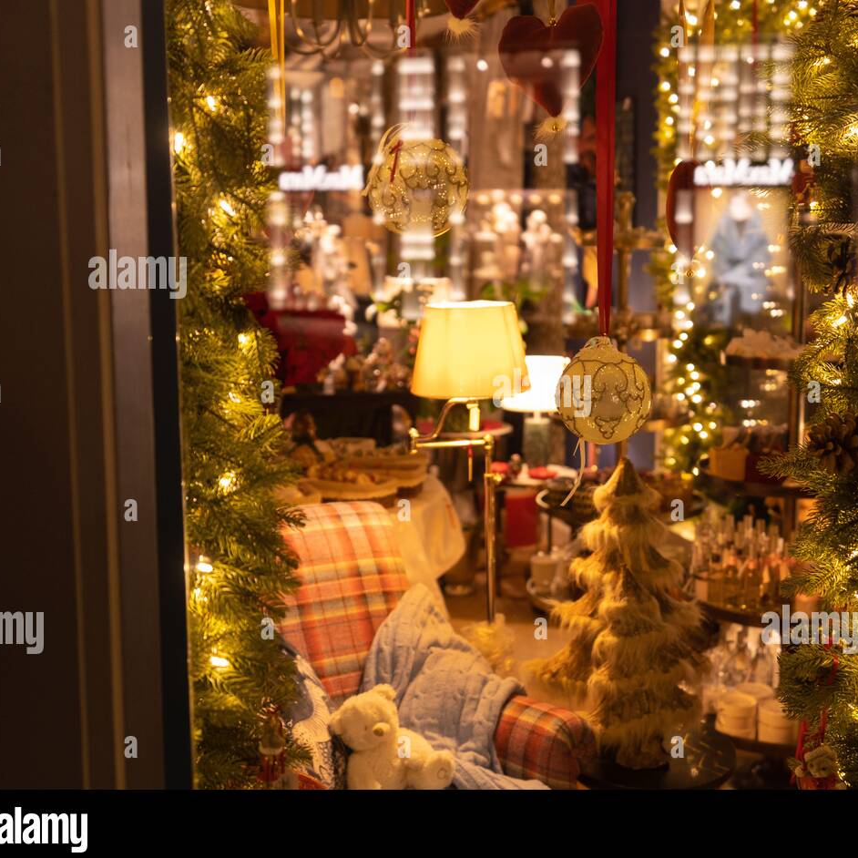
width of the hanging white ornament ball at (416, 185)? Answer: 0.10 m
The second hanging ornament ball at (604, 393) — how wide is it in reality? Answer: 0.10 m
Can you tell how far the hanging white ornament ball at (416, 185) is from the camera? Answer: 1.62 m
